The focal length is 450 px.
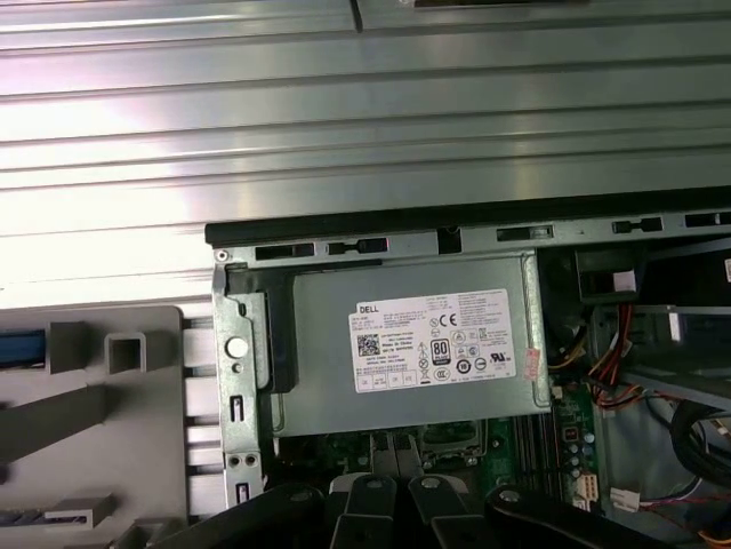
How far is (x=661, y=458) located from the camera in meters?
0.372

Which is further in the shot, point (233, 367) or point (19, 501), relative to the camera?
point (19, 501)

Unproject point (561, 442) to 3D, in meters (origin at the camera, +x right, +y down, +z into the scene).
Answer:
(0.152, 0.125, 0.349)

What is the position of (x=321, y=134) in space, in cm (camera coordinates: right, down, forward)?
(-3.7, -12.4, 38.2)

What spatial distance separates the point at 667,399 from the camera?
0.344 m

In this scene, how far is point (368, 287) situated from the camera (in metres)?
0.216

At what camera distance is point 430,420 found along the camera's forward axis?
214mm

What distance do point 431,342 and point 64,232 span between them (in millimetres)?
330

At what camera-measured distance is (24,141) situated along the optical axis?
1.232 feet

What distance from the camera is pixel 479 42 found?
0.389m

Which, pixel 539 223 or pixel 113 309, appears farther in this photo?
pixel 113 309

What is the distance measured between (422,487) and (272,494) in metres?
0.036

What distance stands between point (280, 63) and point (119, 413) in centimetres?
31.9

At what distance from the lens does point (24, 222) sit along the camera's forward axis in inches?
14.65

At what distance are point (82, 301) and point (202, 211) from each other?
0.406ft

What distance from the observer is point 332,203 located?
1.243ft

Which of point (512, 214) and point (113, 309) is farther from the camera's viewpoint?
point (113, 309)

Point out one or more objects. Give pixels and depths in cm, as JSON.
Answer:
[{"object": "disk", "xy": [21, 347], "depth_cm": 30.5}, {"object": "ribbed metal worktop", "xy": [344, 137], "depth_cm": 38.2}, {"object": "grey slotted fixture", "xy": [138, 439], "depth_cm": 36.0}, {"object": "grey white-labelled power-supply box", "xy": [411, 344], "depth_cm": 21.6}]
